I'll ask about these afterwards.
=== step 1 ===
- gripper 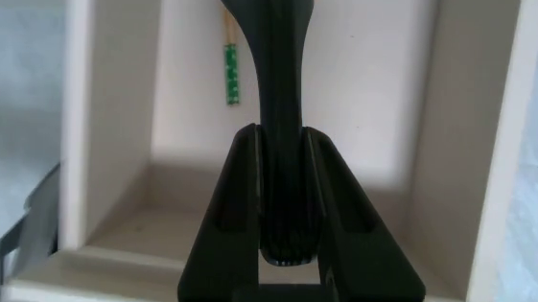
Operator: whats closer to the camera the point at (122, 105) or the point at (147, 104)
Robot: The point at (122, 105).
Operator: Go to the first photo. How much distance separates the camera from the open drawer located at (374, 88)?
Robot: 0.38 metres.
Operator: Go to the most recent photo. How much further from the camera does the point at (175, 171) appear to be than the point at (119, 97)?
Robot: 0.11 metres.
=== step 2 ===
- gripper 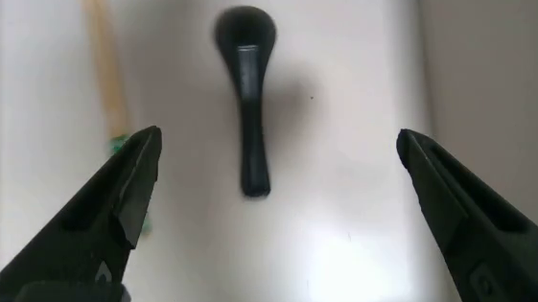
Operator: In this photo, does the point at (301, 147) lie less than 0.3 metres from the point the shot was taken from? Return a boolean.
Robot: True
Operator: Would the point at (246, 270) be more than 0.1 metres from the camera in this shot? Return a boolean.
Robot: True
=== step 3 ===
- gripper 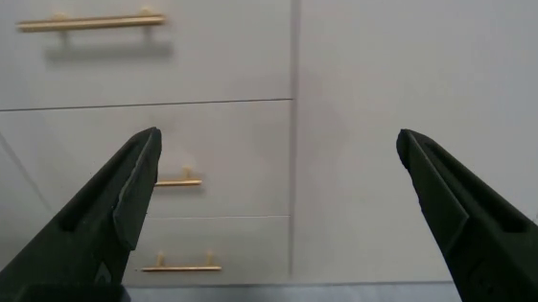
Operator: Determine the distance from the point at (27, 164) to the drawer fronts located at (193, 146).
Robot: 0.25 metres.
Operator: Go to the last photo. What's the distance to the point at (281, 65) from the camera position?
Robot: 0.34 metres.
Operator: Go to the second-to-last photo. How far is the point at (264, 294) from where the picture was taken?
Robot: 0.24 metres.
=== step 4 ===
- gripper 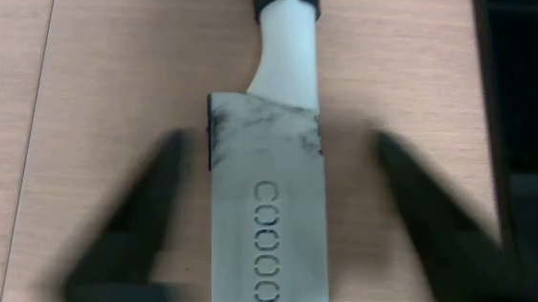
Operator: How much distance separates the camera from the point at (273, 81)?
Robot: 0.13 metres.
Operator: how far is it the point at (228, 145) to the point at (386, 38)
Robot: 0.09 metres.
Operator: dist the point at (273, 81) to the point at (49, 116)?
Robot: 0.10 metres.
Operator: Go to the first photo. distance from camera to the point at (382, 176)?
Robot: 0.40 metres.
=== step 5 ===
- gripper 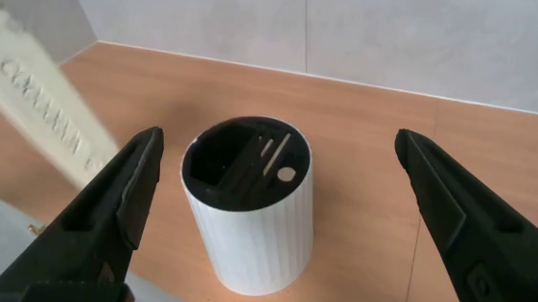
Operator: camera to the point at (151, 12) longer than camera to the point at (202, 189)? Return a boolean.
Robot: True
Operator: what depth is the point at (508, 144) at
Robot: 0.62 metres.
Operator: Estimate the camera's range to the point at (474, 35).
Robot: 0.59 metres.
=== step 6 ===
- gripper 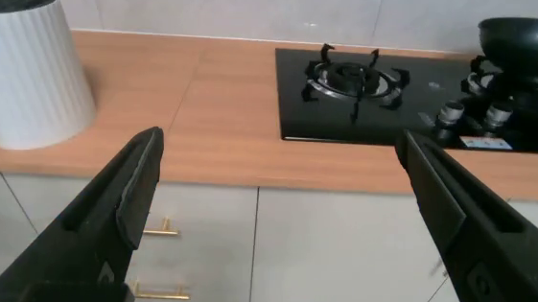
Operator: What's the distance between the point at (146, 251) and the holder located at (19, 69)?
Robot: 0.38 metres.
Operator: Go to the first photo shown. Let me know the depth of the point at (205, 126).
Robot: 0.40 metres.
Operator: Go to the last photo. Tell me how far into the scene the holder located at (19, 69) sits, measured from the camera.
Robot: 0.39 metres.
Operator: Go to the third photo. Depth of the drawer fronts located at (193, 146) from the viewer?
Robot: 0.42 metres.
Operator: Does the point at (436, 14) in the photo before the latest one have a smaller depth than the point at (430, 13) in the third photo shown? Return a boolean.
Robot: False
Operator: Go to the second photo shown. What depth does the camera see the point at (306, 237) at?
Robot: 0.24 metres.
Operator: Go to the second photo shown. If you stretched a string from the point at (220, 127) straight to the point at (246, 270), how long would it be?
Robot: 0.11 metres.
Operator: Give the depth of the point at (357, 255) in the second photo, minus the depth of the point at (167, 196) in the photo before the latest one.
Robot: -0.35 metres.
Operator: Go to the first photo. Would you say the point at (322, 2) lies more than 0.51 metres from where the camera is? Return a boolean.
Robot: False
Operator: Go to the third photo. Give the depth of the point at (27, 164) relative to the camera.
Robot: 0.44 metres.
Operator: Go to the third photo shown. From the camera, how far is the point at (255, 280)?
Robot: 0.66 metres.
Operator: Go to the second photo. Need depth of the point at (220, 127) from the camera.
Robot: 0.24 metres.
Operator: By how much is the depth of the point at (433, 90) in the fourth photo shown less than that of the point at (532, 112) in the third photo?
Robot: 0.25 metres.
